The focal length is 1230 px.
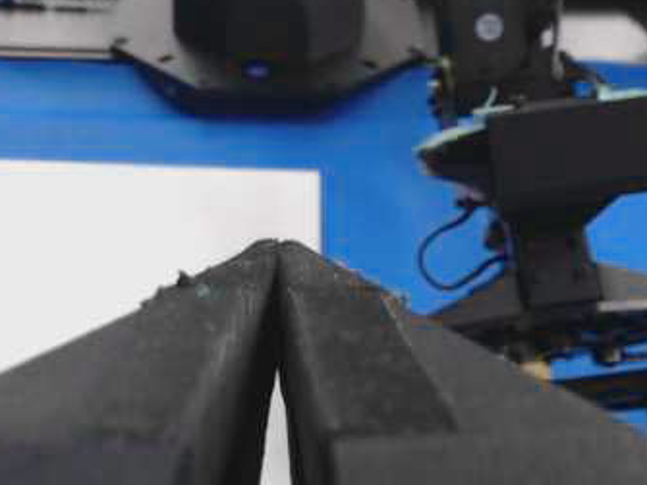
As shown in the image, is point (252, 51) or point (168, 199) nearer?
point (168, 199)

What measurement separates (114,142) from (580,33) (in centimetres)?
36.2

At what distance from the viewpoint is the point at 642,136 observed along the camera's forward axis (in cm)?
41.2

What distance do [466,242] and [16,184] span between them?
246 millimetres

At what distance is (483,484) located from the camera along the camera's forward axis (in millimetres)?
61

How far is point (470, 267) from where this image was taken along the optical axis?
636mm

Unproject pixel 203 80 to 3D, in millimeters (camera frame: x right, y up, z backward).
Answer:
(-74, 100, -754)

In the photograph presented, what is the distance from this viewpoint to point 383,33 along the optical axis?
0.822 meters

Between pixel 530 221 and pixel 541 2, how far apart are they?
15.5 centimetres

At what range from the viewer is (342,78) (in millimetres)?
768

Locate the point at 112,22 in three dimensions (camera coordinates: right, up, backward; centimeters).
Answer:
(-14.2, 14.8, -82.2)

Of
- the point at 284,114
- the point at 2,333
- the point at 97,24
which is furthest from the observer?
the point at 97,24

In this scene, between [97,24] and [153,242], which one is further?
[97,24]

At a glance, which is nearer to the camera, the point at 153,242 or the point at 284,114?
the point at 153,242

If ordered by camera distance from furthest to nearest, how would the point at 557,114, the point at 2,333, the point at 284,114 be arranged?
the point at 284,114
the point at 557,114
the point at 2,333

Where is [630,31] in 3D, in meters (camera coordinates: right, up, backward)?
(0.221, 0.151, -0.893)

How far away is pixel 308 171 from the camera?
70.3 centimetres

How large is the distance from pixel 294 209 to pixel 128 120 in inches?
5.52

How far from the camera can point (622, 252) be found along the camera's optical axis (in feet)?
2.149

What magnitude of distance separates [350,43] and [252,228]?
0.206 meters

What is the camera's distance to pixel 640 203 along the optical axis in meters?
0.695

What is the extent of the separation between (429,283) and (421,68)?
244mm

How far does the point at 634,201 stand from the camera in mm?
697
